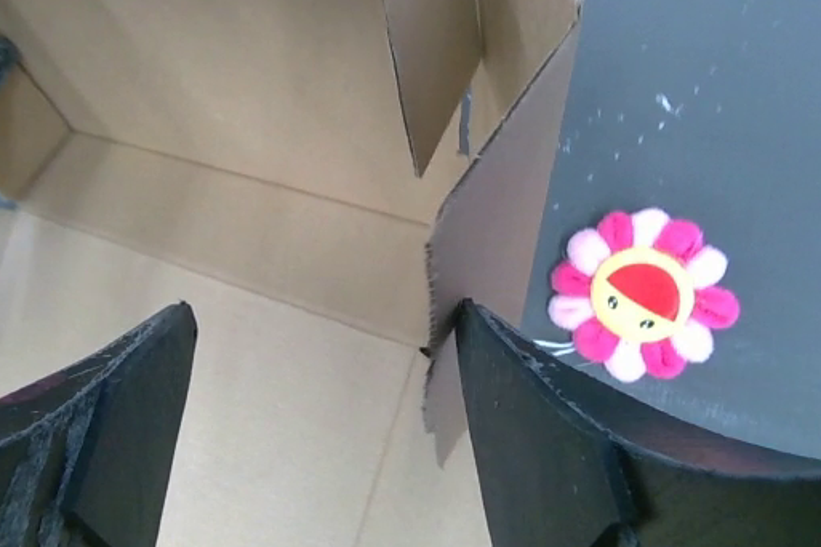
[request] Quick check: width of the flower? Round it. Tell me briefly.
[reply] roughly 7 cm
